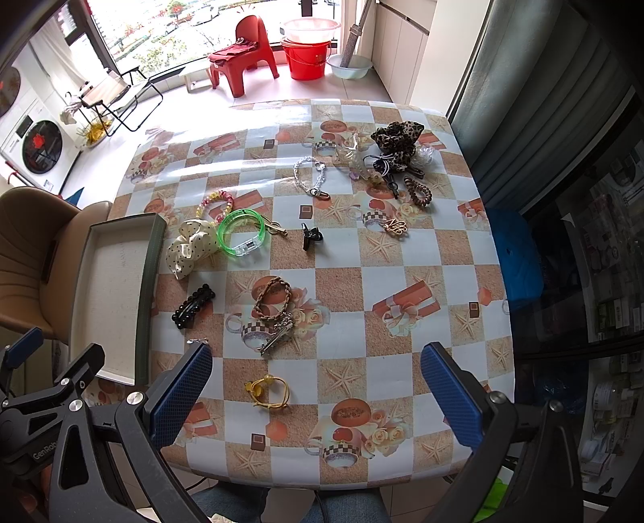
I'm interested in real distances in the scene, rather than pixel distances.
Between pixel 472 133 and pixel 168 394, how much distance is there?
63.4 centimetres

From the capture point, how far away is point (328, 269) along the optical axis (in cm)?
35.6

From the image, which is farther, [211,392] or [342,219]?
[342,219]

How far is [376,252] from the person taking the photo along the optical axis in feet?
1.19

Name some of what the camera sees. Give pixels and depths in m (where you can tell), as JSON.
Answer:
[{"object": "leopard scrunchie", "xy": [396, 142], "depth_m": 0.383}, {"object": "yellow hair tie", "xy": [268, 389]}, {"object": "silver chain", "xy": [312, 177]}, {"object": "braided brown bracelet", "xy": [272, 301]}]

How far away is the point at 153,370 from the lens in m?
0.31

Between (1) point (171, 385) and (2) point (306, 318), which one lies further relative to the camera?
(2) point (306, 318)

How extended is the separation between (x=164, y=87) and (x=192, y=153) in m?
2.05

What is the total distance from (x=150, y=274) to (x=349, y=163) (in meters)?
0.40

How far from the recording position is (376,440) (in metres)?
0.28

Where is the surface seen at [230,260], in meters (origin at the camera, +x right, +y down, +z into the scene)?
(-0.130, -0.021, 0.363)

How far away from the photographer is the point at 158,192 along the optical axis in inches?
16.24

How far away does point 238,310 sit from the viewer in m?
0.34

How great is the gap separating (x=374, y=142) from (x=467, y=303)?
1.119 ft

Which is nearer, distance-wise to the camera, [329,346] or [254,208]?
[329,346]

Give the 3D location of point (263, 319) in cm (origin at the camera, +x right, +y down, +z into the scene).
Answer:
(-7.3, 6.2, 33.3)

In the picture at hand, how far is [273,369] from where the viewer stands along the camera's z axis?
0.32 metres

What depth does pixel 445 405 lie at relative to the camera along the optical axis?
8.1 cm
